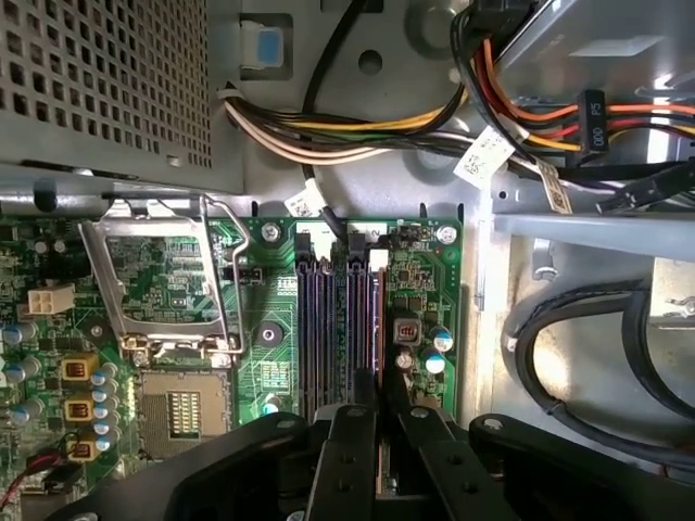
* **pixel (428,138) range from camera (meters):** 0.17
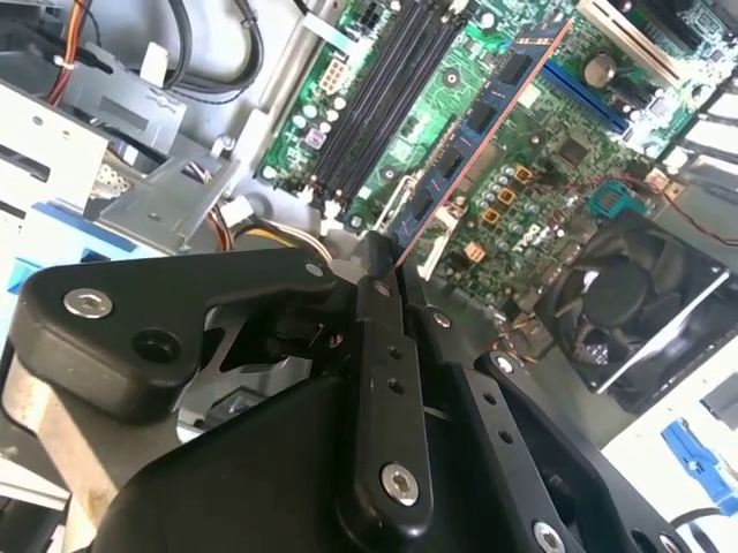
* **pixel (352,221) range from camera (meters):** 0.34
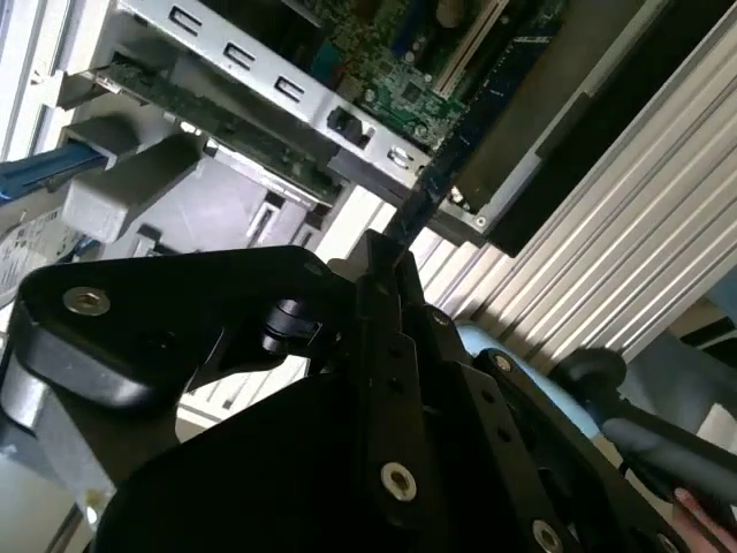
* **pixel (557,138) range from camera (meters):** 0.20
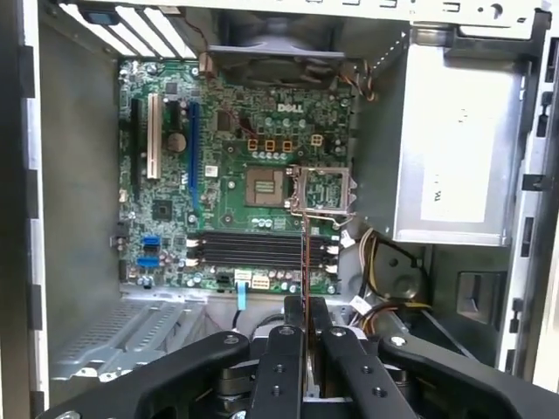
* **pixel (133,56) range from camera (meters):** 0.35
